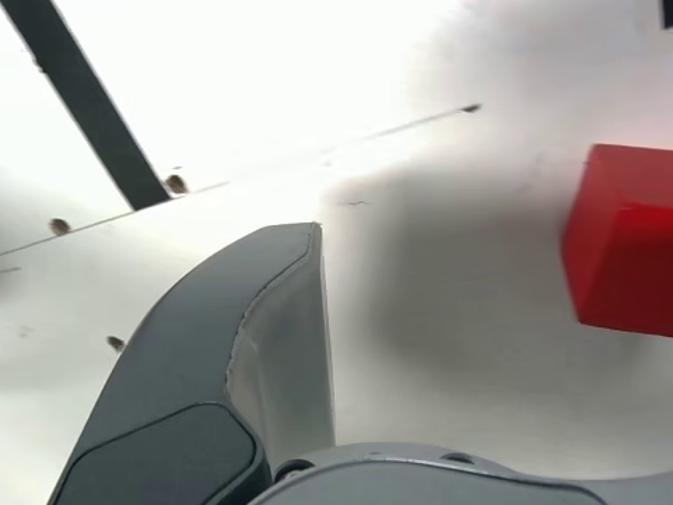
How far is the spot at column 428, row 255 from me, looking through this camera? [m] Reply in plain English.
Measured from the camera, the spot at column 428, row 255 is 0.20 m away.
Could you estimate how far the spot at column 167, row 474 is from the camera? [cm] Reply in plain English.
The spot at column 167, row 474 lies at roughly 6 cm from the camera.
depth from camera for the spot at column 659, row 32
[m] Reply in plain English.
Measured from the camera, the spot at column 659, row 32 is 0.15 m away.
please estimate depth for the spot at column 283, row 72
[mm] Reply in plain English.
Looking through the camera, the spot at column 283, row 72 is about 178 mm away.
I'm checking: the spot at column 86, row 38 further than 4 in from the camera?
yes
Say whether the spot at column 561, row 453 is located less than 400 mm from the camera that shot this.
yes
